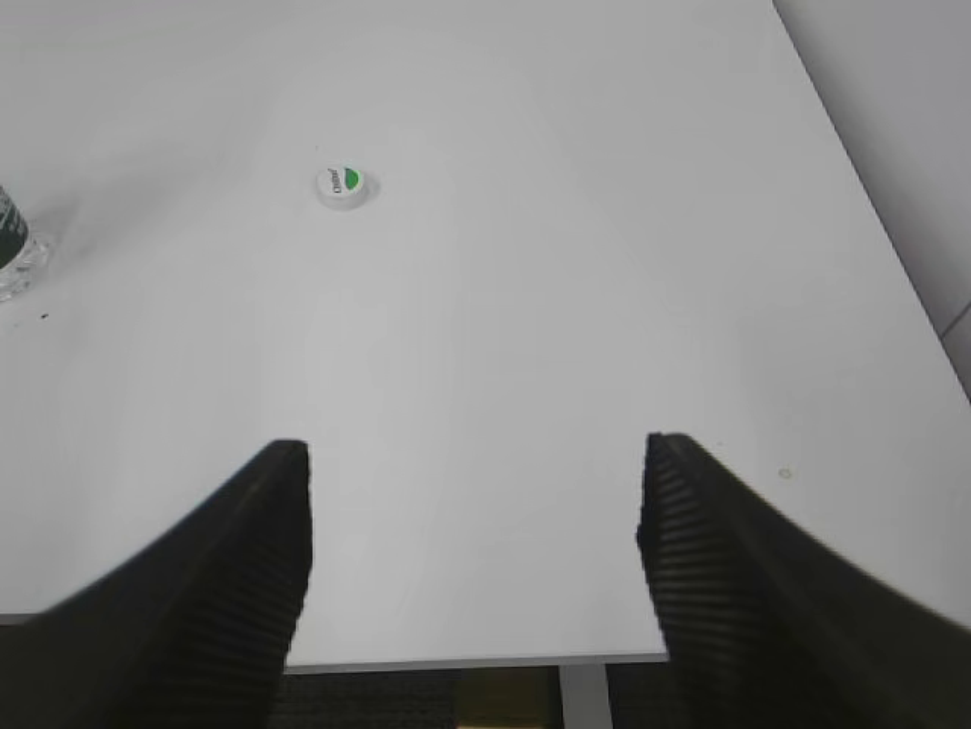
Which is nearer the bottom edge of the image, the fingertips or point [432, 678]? Point [432, 678]
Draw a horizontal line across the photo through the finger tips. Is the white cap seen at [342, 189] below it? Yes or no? No
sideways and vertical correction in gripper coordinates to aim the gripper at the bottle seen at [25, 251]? Left by 10.0 in, down by 2.4 in
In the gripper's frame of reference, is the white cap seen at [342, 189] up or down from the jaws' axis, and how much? Down by 1.6 in
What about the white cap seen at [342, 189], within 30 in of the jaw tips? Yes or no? Yes
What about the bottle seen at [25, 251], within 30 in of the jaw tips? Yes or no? Yes
